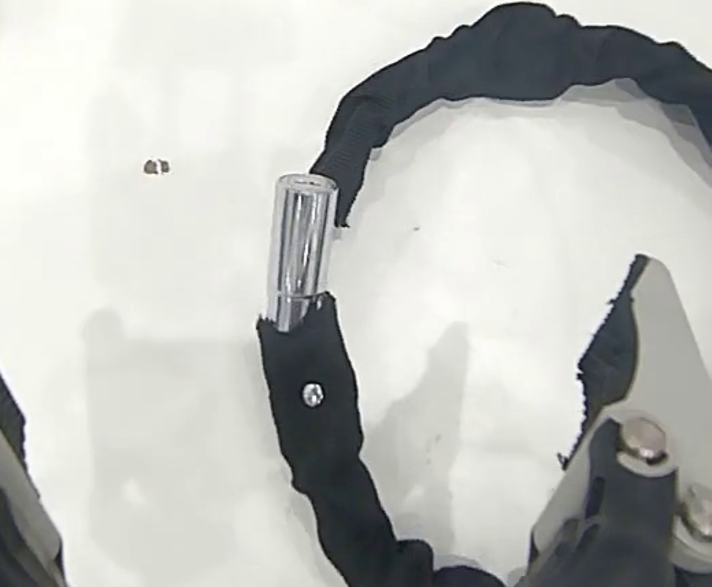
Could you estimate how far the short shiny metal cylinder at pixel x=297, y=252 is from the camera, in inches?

7.7

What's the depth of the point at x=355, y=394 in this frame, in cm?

20.8

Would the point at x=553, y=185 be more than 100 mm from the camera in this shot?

yes

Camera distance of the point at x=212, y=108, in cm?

23.6

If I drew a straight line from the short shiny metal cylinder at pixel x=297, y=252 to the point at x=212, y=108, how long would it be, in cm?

7.8

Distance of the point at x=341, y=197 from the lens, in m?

0.217

